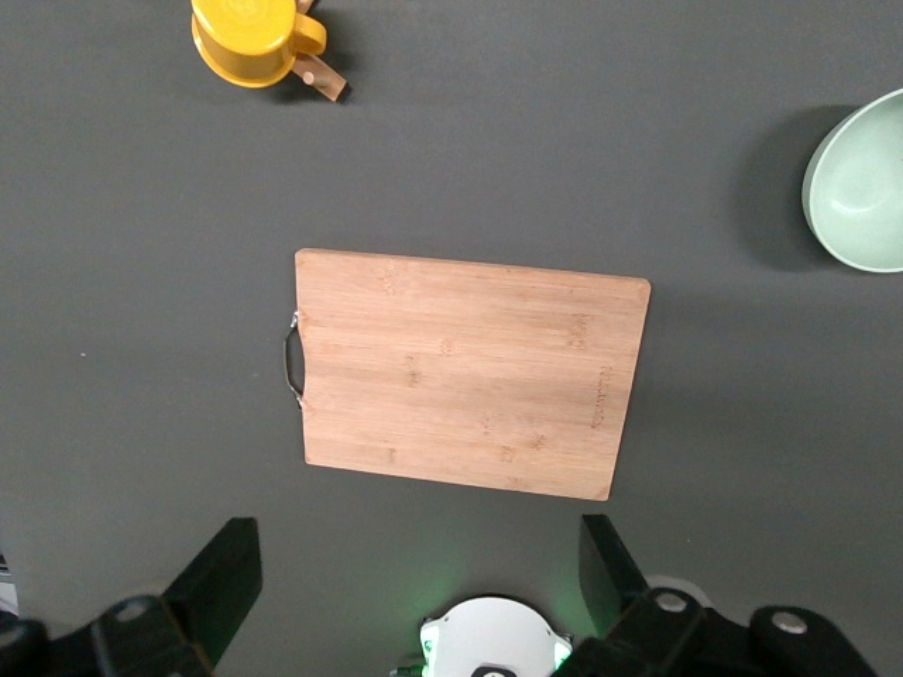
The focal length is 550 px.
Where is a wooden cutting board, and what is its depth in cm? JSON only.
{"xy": [477, 374], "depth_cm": 54.1}
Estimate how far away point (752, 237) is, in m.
0.476
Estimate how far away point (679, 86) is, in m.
0.442
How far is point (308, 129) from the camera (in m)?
0.488
